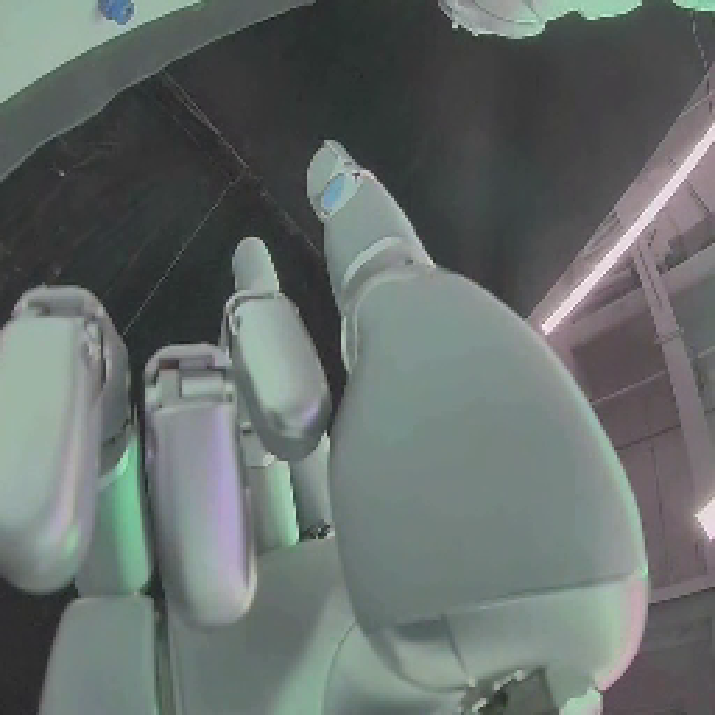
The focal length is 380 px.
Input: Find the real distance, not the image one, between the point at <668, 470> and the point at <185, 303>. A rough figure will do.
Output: Approximately 275 cm.
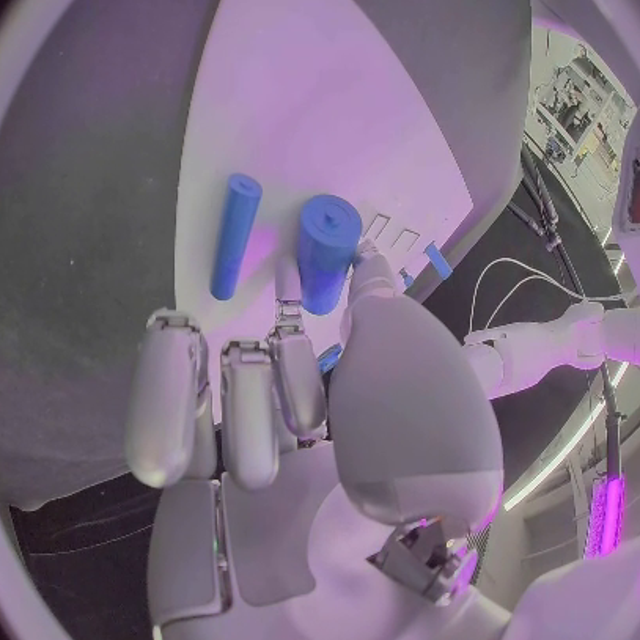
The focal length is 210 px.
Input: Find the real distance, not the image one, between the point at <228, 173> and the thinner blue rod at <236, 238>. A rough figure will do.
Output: Approximately 2 cm.
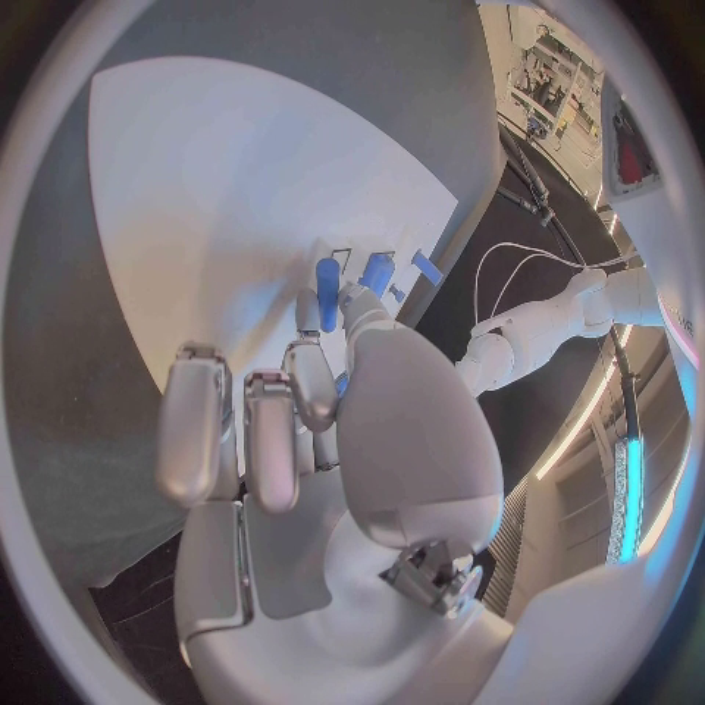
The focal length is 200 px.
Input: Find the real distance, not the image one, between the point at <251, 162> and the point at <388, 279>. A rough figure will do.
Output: Approximately 12 cm.
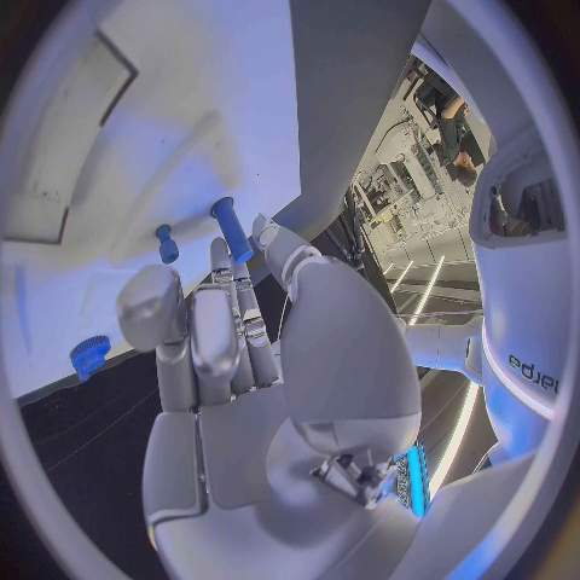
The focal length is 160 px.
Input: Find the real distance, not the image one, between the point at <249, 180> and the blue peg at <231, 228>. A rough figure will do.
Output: Approximately 4 cm.
